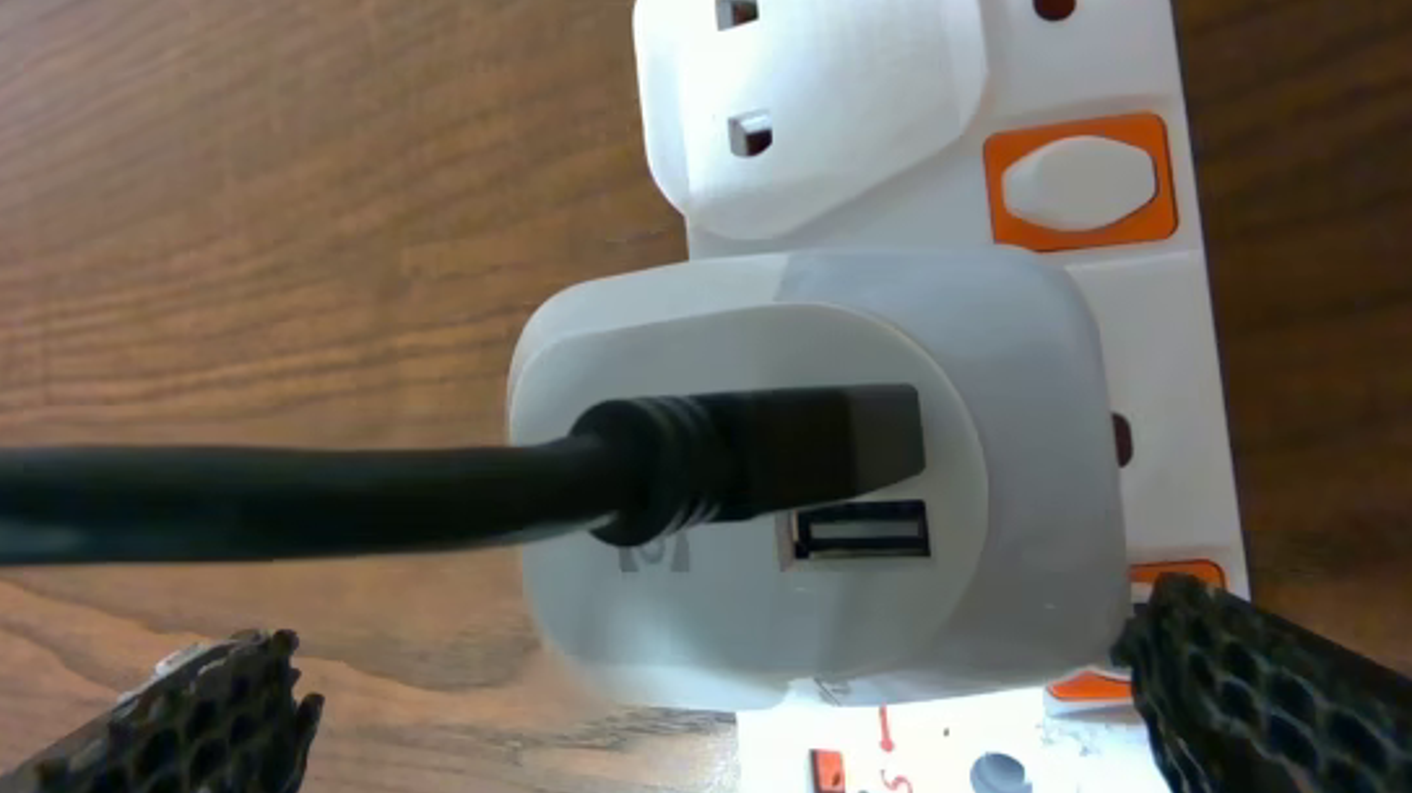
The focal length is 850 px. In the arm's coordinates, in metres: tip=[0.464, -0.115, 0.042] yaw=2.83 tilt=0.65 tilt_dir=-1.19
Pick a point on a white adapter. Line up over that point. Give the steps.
White adapter: at (726, 620)
Where the gripper would land: (679, 680)
Gap right in the image: about 0.009 m
Gap up in the image: about 0.009 m
Image right, in the arm's axes = (cos(yaw), sin(yaw)) = (cos(2.83), sin(2.83)) = (-0.952, 0.307)
Image up, in the arm's axes = (-sin(yaw), cos(yaw)) = (-0.307, -0.952)
Move = gap right * image right + gap up * image up = 0.009 * (-0.952, 0.307) + 0.009 * (-0.307, -0.952) = (-0.011, -0.006) m
Goal = tip + move = (0.464, -0.115) + (-0.011, -0.006) = (0.453, -0.121) m
Length of the move = sqrt((-0.011)^2 + (-0.006)^2) = 0.013 m
Already lined up (within 0.02 m)? 0.013 < 0.02, so yes
